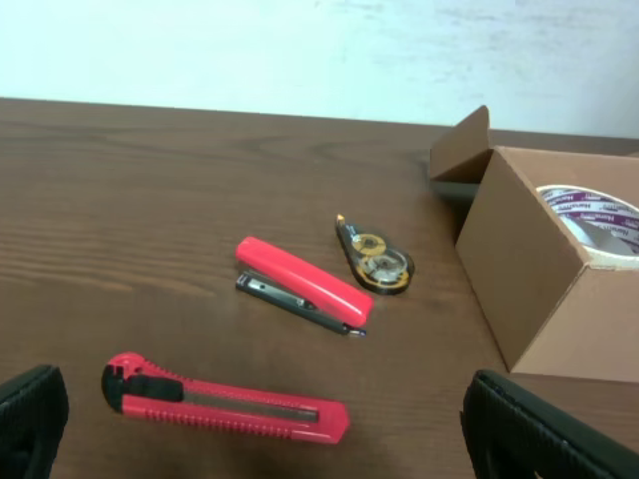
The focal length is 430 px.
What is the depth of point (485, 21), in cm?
51.5
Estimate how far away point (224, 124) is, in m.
0.56
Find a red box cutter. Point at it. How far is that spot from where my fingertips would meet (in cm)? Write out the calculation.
Where the fingertips would meet: pixel (258, 393), depth ≈ 9.5 cm
Red box cutter: pixel (148, 393), depth ≈ 24.6 cm
Forward = object depth - fingertip depth = 24.6 - 9.5 = 15.1 cm
Right of the fingertips ≈ -6.5 cm
Down from the fingertips ≈ 5.3 cm
Total distance = √(forward² + right² + down²) = √(15.1² + (-6.5)² + 5.3²) = 17.3 cm
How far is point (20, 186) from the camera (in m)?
0.43
